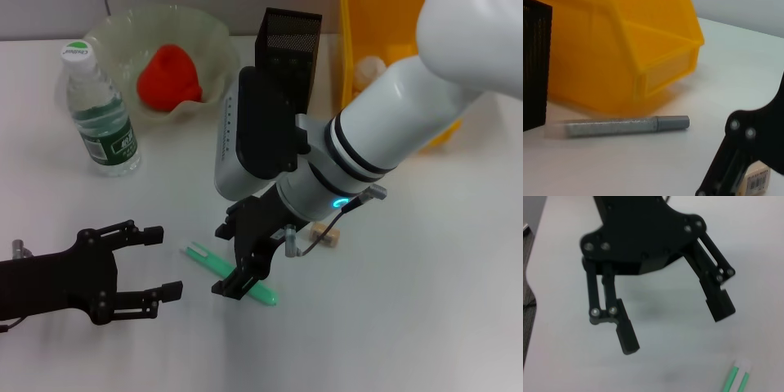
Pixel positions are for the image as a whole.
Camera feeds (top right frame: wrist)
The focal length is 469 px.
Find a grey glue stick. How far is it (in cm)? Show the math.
Position in the image: (625, 125)
Edges: (546, 131), (689, 122)
Apparent size = √((689 - 546)² + (131 - 122)²) = 143 px
Physical size ≈ 12.9 cm
Distance = focal length × physical size / apparent size = 469 × 12.9 / 143 = 42.3 cm
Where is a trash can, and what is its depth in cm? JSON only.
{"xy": [593, 29], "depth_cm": 43.5}
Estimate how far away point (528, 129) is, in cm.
41.2
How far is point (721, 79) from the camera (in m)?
0.608
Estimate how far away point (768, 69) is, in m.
0.677
